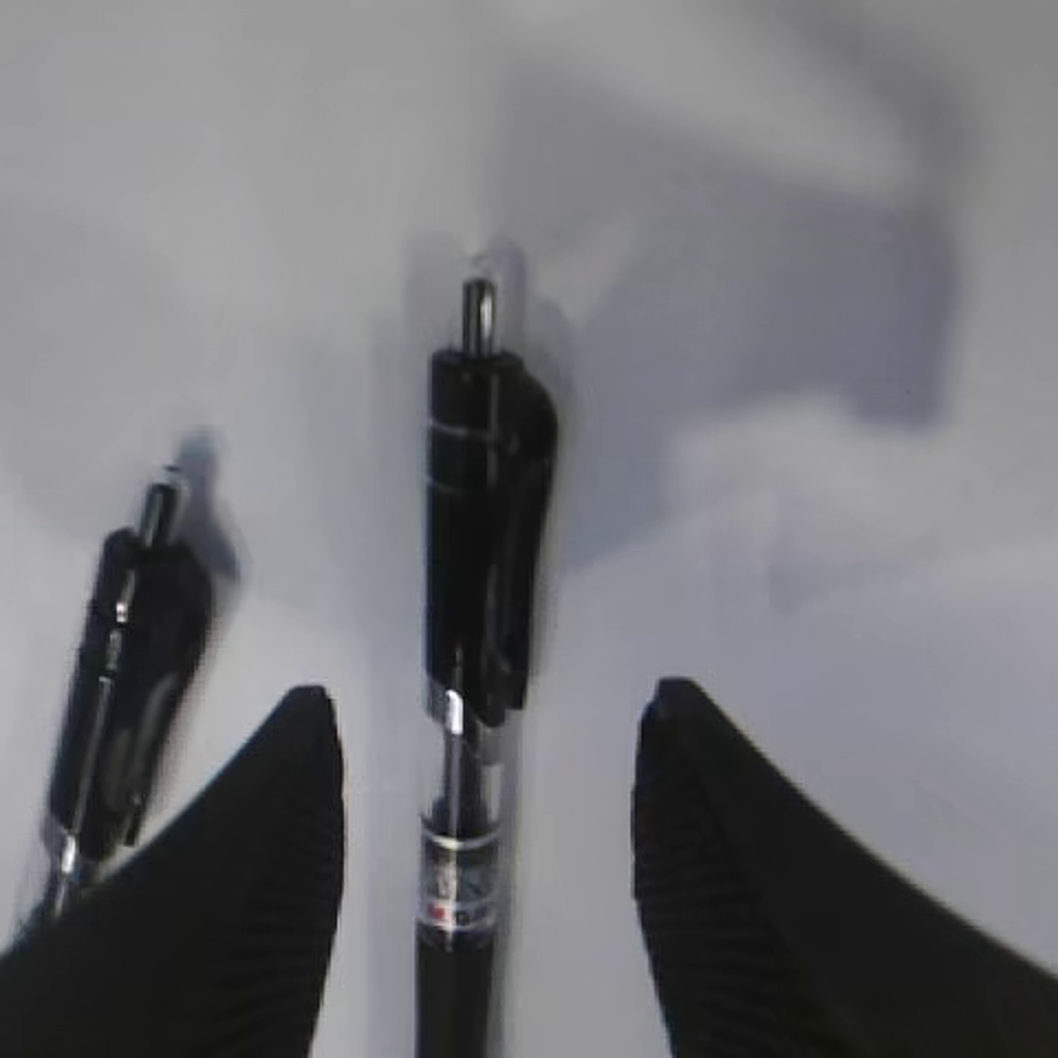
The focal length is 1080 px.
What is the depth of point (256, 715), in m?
0.160
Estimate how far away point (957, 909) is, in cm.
16.1
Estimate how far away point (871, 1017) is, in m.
0.061
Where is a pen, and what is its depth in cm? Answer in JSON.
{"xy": [150, 596], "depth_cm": 14.3}
